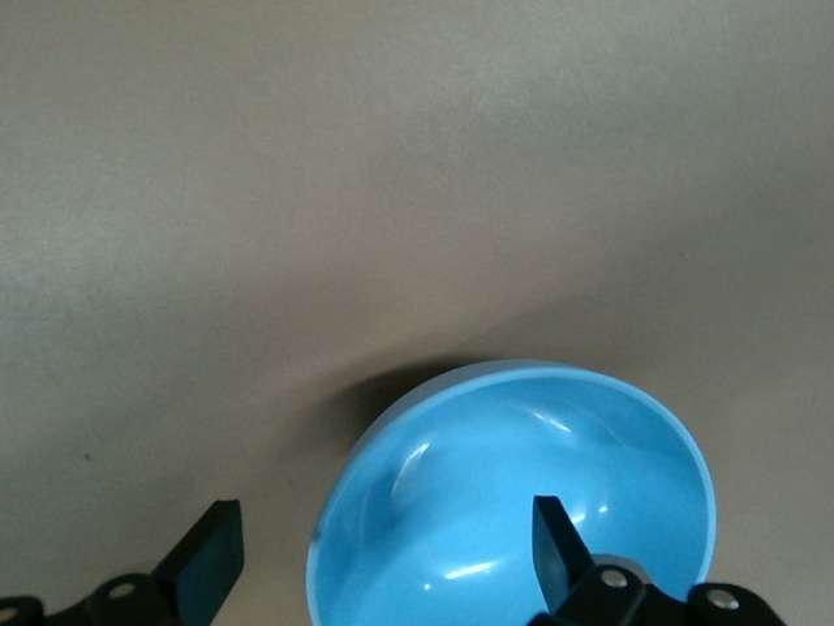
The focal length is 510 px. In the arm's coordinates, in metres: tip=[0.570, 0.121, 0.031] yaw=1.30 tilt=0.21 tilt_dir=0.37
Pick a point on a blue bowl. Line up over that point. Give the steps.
Blue bowl: at (421, 544)
Spot straight below the gripper: (385, 473)
Offset right in the picture ≈ 0.013 m
Offset up in the picture ≈ -0.034 m
Picture right, in the arm's axes = (cos(yaw), sin(yaw)) = (cos(1.30), sin(1.30)) = (0.267, 0.964)
Picture up, in the arm's axes = (-sin(yaw), cos(yaw)) = (-0.964, 0.267)
Move = offset right × picture right + offset up × picture up = 0.013 × (0.267, 0.964) + (-0.034) × (-0.964, 0.267) = (0.036, 0.003) m
New position = tip + move = (0.570, 0.121) + (0.036, 0.003) = (0.606, 0.124) m
Length of the move = √(0.036² + 0.003²) = 0.036 m
Lined up already (within 0.02 m)? 0.036 ≥ 0.02, so no
